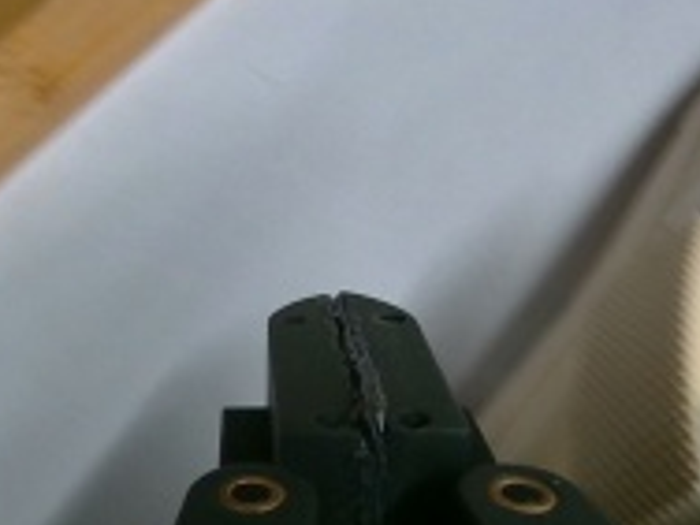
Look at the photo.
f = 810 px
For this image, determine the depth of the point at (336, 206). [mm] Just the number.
168
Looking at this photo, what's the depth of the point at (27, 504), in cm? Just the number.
12.7
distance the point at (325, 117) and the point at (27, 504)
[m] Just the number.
0.100
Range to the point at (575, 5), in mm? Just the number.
213
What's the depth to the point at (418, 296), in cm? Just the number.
16.2
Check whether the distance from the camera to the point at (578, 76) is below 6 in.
No
